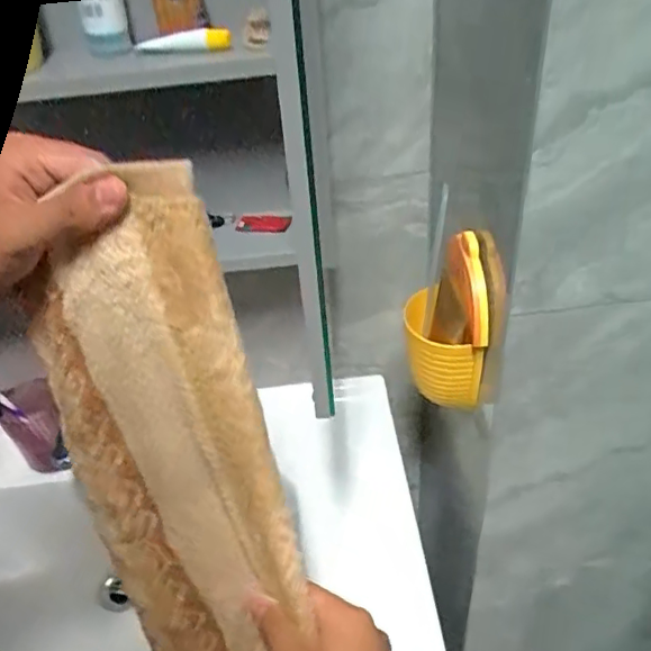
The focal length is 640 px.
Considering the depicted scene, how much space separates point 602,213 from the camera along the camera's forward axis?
1.690 feet

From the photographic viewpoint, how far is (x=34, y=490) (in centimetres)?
90.3

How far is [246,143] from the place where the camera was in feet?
2.20

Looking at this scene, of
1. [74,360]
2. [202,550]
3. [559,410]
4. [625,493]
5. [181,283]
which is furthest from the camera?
[625,493]

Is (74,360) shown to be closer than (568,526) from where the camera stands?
Yes

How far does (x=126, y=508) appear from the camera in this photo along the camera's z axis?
405 mm

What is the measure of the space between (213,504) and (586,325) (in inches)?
14.90

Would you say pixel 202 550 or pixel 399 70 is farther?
pixel 399 70

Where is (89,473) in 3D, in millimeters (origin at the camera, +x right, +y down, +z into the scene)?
(-152, 96, 407)

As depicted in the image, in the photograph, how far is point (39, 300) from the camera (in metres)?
0.37

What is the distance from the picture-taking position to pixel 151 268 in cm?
33.9

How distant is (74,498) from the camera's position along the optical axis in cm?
90.7

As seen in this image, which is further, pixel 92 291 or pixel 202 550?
pixel 202 550

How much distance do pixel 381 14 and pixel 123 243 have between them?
1.535 feet

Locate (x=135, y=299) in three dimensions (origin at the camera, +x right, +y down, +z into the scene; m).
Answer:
(-0.103, -0.014, 0.347)

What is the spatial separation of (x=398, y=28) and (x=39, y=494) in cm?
76.8

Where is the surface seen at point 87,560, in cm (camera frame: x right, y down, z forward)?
(-34.1, 33.6, 90.1)

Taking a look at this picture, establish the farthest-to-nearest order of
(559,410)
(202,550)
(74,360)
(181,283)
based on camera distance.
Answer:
(559,410) → (202,550) → (74,360) → (181,283)

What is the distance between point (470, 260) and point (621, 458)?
0.883ft

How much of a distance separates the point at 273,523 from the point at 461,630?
0.55m

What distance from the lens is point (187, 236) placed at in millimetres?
324

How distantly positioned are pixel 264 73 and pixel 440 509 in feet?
1.85

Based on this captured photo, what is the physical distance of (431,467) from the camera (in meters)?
0.83
